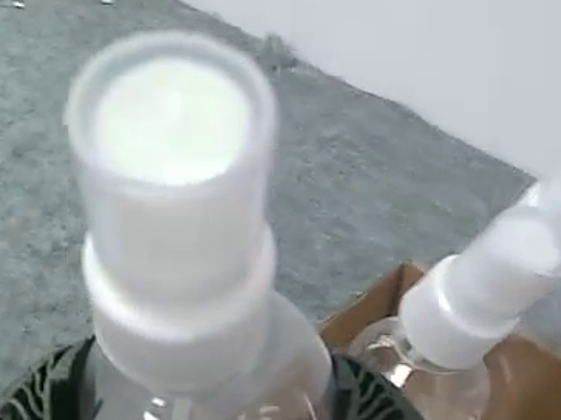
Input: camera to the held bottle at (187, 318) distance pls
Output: 84 mm
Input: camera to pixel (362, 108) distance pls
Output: 470 mm
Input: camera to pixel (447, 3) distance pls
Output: 421 mm
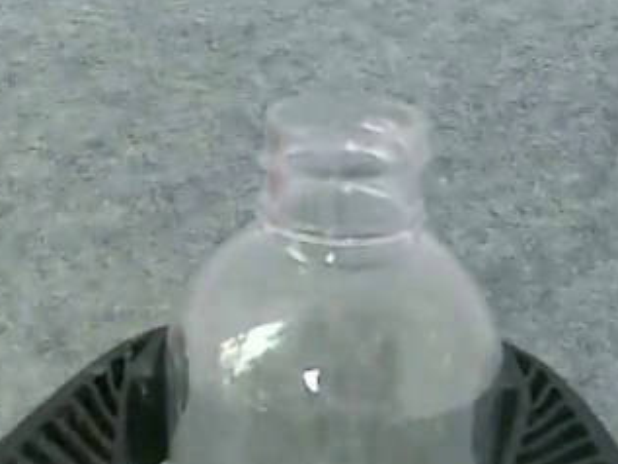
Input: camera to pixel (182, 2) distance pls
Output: 418 mm
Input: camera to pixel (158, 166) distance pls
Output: 361 mm
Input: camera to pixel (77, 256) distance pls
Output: 335 mm
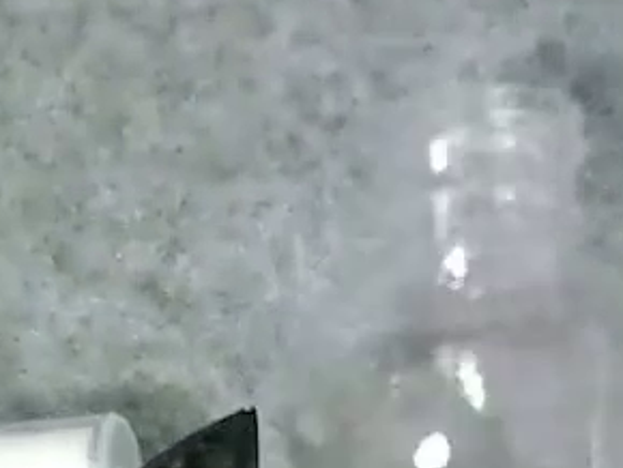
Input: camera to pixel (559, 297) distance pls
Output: 125 mm
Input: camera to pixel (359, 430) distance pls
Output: 133 mm
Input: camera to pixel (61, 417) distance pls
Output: 136 mm
